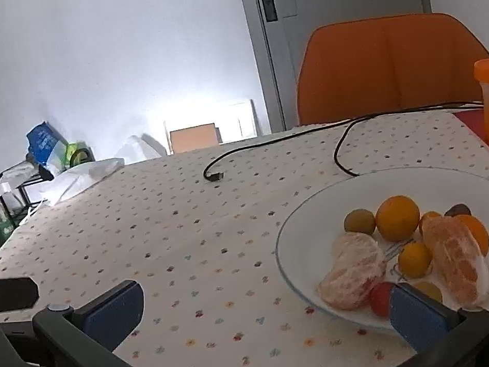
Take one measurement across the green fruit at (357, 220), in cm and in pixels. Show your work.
Real size ≈ 2.7 cm
Edge pixels: (344, 218), (375, 223)
Size in the image = √((375 − 344)² + (223 − 218)²) = 31 px
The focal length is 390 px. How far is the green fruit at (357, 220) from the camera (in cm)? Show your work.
Depth = focal length × real size / size in the image = 390 × 2.7 / 31 = 34.0 cm
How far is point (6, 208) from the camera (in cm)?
191.1
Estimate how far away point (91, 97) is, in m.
1.84
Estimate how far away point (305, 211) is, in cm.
33.3
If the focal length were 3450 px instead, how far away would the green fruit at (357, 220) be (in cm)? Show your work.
Depth = focal length × real size / size in the image = 3450 × 2.7 / 31 = 300.5 cm
